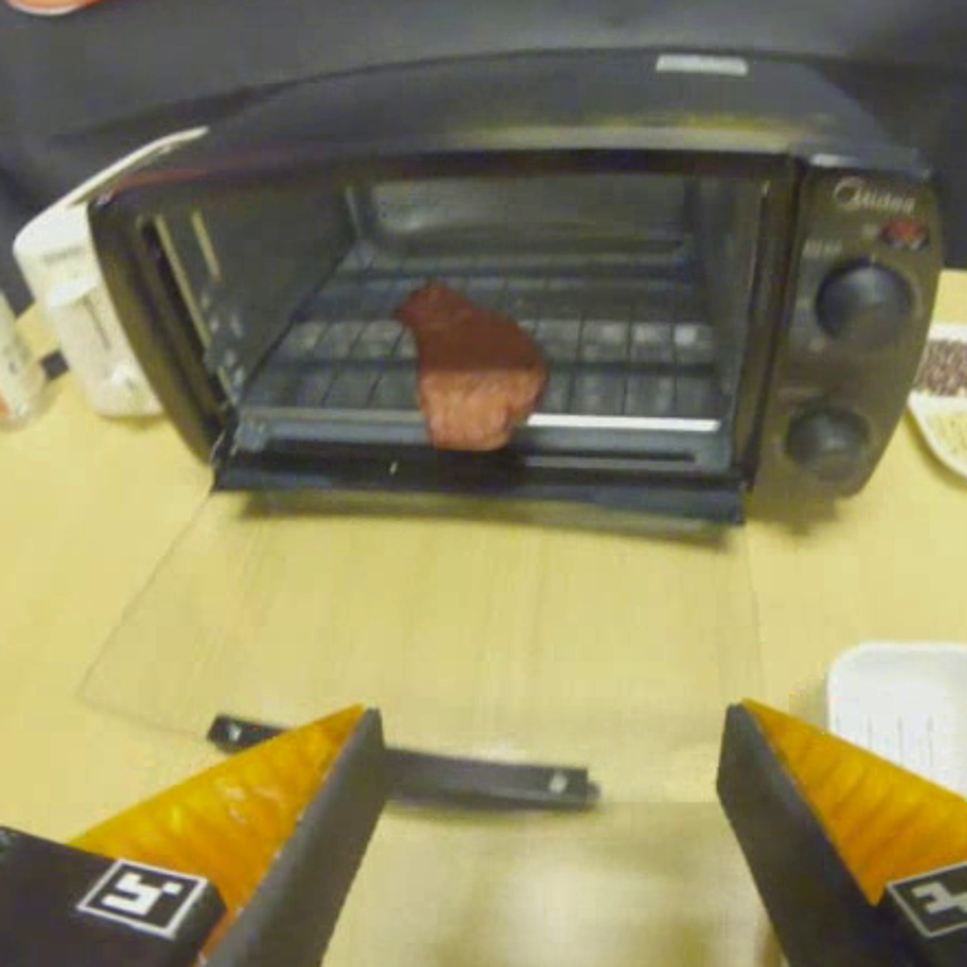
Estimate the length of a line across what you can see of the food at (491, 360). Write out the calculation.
True size: about 5.9 cm
Edges: (419, 377), (539, 349)
Size in the image = sqrt((539 - 419)^2 + (377 - 349)^2) = 123 px
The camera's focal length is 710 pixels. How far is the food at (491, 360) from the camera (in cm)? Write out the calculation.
Distance from the camera = focal length * true size / size in the image = 710 * 5.9 / 123 = 34.1 cm
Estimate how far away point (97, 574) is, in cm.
32.2
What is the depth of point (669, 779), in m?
0.235
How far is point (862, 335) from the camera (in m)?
0.241
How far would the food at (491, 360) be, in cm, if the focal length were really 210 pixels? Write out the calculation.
Distance from the camera = focal length * true size / size in the image = 210 * 5.9 / 123 = 10.1 cm
